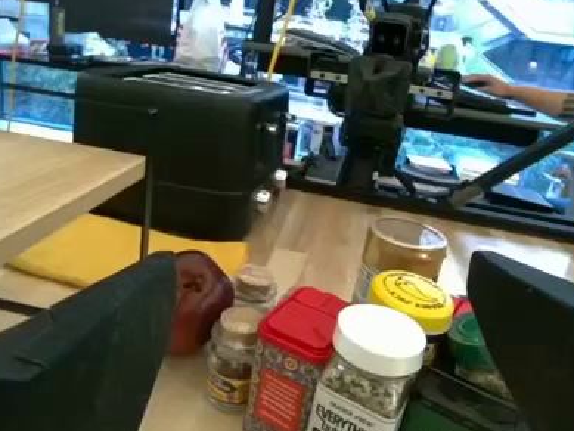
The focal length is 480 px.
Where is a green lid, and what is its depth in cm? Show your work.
Pixel: (467, 341)
Opposite edges: (456, 317), (476, 368)
Size in pixels = √((476 − 456)² + (368 − 317)²) = 55 px
True size ≈ 3.0 cm
Distance from the camera = focal length × true size / size in pixels = 480 × 3.0 / 55 = 26.2 cm
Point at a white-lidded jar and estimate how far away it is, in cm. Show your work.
Pixel: (372, 369)
Opposite edges: (323, 371), (408, 397)
Size in pixels = √((408 − 323)² + (397 − 371)²) = 89 px
True size ≈ 4.4 cm
Distance from the camera = focal length × true size / size in pixels = 480 × 4.4 / 89 = 23.7 cm
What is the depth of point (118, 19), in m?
2.168
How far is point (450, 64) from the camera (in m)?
0.594
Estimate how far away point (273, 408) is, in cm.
28.2
